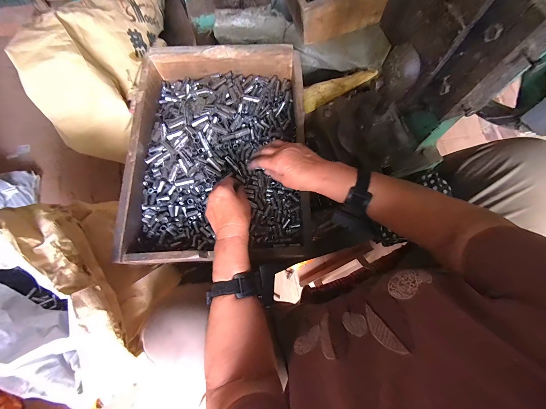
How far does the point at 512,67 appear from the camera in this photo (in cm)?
26.6

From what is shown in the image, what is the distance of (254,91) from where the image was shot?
570 mm

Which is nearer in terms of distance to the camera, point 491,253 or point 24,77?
point 491,253

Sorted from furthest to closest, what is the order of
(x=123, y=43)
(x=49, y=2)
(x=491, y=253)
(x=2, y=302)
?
(x=49, y=2) → (x=123, y=43) → (x=2, y=302) → (x=491, y=253)

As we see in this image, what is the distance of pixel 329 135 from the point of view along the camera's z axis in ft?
1.773

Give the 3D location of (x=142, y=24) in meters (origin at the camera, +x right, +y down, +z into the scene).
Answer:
(-0.385, -0.534, 0.720)

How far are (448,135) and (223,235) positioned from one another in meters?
1.177

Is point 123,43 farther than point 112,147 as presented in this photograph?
No

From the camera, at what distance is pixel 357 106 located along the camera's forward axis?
20.41 inches

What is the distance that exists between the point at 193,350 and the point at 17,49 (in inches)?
30.40

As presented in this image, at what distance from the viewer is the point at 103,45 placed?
0.665 meters

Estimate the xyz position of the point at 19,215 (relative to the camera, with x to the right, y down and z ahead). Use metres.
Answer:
(-0.427, 0.019, 0.411)

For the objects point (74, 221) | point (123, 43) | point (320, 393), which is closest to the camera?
point (320, 393)

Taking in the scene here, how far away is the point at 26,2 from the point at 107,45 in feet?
2.622

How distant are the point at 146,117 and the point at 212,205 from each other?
25.2 cm

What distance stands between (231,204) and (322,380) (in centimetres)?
27.1

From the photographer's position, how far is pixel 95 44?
661mm

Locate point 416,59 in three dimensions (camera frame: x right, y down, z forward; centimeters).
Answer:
(19.4, -19.6, 33.0)

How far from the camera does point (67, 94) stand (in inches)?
25.21

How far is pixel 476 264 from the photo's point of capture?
30.3cm

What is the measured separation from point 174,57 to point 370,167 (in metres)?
0.475

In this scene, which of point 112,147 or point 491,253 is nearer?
point 491,253

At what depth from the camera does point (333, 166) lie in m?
0.401
